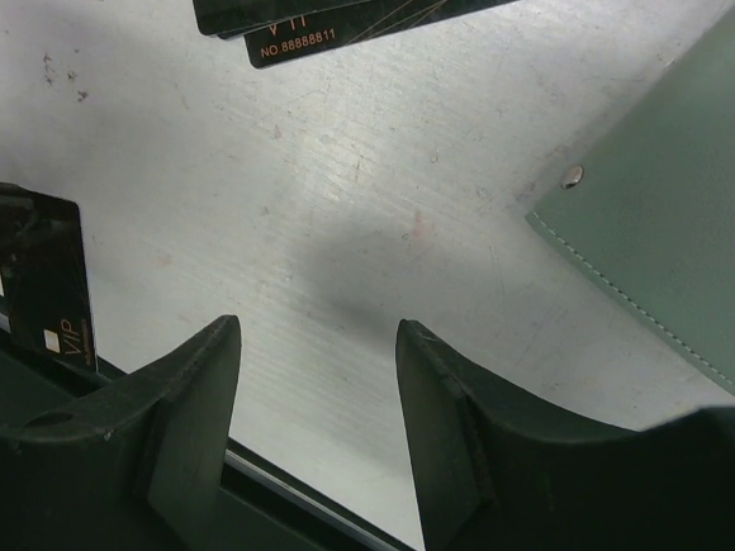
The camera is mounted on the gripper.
Moving straight along its axis, the tool tip reaches the level of the sage-green card holder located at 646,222 after 0.006 meters.
To be in line with the black credit card located at 302,36, the fingertips should slide 0.004 meters to the left.
With respect to the gripper tips, the lateral displacement of the sage-green card holder is 0.083 meters to the right.
Along the gripper's pointing direction, the black credit card located at 302,36 lies ahead of the fingertips by 0.064 meters.
